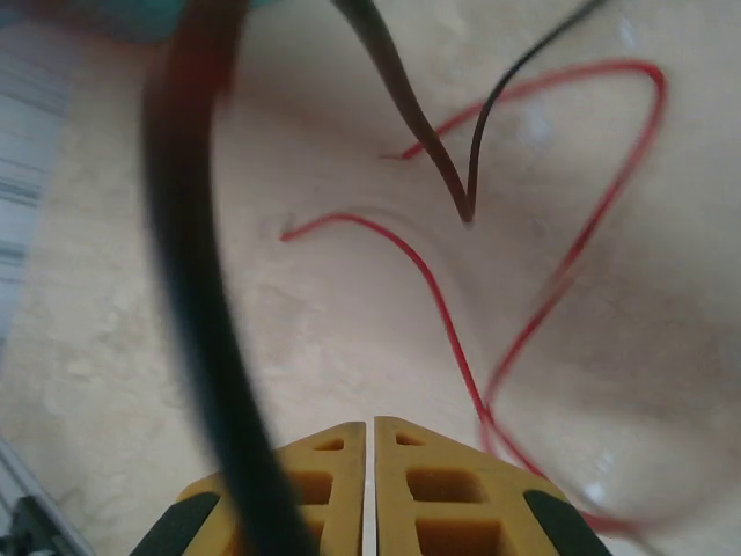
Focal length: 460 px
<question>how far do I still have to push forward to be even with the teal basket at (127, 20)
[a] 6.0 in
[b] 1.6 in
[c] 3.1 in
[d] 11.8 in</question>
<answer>d</answer>
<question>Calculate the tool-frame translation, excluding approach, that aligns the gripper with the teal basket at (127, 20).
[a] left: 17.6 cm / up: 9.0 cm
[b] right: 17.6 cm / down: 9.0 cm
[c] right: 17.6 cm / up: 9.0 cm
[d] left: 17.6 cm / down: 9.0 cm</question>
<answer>a</answer>
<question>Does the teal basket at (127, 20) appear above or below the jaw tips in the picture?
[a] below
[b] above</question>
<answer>b</answer>
